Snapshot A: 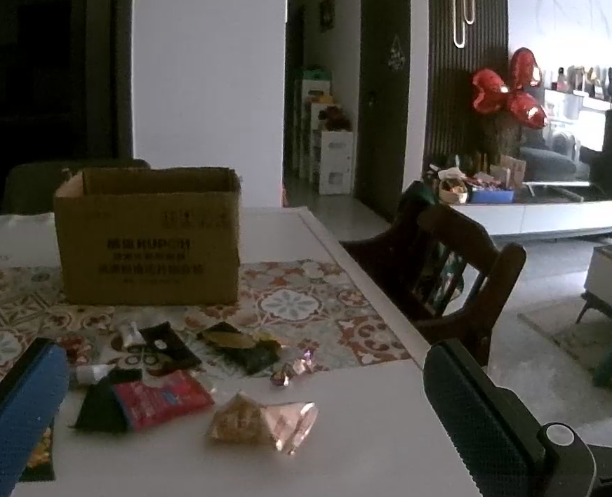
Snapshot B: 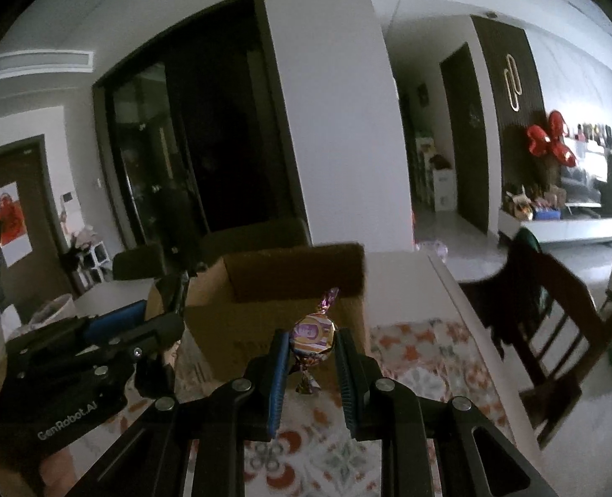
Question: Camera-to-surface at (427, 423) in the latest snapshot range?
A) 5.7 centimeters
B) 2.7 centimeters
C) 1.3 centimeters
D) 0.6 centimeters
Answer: A) 5.7 centimeters

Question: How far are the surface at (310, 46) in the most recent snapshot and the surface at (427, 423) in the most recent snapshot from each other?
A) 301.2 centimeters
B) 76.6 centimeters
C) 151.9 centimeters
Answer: C) 151.9 centimeters

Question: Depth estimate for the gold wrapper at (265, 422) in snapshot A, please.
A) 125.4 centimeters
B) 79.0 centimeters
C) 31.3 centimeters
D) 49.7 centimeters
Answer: C) 31.3 centimeters

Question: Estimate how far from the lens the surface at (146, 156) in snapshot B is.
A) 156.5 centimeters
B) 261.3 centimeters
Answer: A) 156.5 centimeters

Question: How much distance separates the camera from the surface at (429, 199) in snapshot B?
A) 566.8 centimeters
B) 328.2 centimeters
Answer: B) 328.2 centimeters

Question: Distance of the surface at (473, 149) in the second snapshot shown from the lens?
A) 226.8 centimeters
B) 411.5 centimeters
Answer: A) 226.8 centimeters

